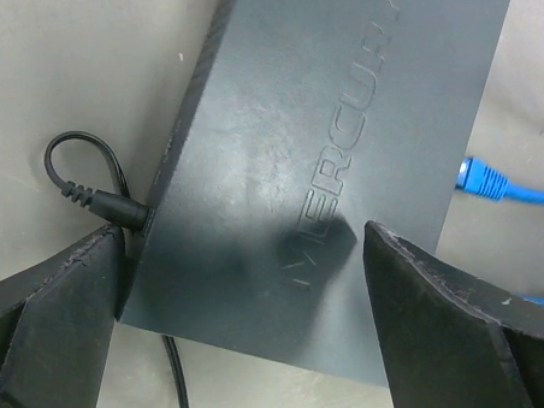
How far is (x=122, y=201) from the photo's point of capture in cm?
13.8

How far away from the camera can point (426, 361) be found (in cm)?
10.0

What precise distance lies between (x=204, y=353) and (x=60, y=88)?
0.10 m

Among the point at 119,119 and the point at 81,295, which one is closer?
the point at 81,295

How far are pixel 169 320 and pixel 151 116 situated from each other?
67 millimetres

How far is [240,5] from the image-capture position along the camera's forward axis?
13.7cm

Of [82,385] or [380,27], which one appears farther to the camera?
[380,27]

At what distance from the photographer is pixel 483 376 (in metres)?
0.08

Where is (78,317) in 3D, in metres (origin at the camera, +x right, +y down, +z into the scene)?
(-0.045, 0.026, 0.107)

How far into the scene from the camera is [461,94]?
17.2cm

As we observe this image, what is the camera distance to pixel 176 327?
13.7 centimetres

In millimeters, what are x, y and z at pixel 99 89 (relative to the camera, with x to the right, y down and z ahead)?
(-56, -37, 148)

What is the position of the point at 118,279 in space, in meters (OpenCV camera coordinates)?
(-0.046, 0.023, 0.138)

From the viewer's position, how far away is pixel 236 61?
0.451 feet

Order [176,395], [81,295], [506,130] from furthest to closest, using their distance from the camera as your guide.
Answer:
[506,130] → [176,395] → [81,295]

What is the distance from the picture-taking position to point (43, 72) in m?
0.14

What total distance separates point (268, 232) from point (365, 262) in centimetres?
3.1

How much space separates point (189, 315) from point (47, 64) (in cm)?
9.0

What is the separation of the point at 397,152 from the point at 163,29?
0.09 meters

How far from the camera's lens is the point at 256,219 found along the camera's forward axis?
5.67 inches

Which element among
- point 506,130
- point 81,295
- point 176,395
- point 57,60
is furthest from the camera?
point 506,130

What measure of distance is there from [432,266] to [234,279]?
5.9cm

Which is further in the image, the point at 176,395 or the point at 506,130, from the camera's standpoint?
the point at 506,130
